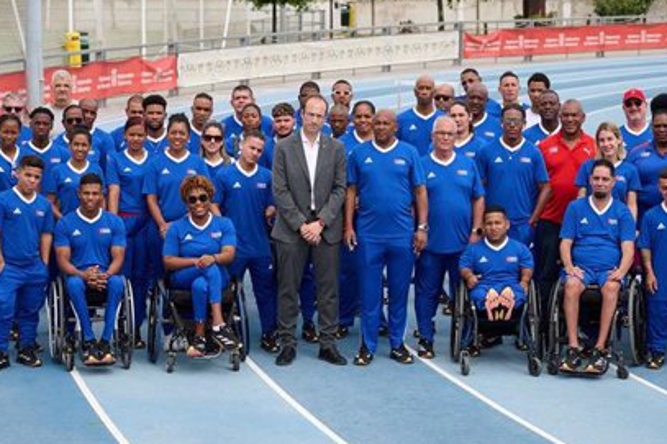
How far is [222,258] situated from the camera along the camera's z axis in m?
12.7

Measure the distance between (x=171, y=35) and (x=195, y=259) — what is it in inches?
1045

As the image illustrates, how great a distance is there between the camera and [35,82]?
2500 centimetres

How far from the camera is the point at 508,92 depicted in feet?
53.1

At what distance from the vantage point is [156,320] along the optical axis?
13057 millimetres

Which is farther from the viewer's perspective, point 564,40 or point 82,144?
point 564,40

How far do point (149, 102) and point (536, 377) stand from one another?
4.30 metres

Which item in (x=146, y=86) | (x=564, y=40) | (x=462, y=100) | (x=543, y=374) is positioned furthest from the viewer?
(x=564, y=40)

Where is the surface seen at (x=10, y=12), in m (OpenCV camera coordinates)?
(-6.03, -3.92, 32.85)

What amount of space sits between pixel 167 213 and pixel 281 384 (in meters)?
1.90

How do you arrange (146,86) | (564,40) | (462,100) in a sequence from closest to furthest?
1. (462,100)
2. (146,86)
3. (564,40)

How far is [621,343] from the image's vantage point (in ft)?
45.6

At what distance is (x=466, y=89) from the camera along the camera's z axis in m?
16.0

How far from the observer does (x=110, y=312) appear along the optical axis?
501 inches

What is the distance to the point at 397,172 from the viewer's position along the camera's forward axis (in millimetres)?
13098

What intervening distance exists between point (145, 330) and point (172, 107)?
2076cm

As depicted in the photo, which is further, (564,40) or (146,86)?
(564,40)

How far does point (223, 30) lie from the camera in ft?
137

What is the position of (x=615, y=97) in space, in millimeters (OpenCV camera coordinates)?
(6143, -2714, 38134)

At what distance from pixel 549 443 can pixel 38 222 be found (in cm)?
423

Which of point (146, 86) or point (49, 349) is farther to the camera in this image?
point (146, 86)

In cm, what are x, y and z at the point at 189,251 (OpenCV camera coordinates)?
(-104, 21, 1271)

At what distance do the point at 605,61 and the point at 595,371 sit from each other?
3674cm
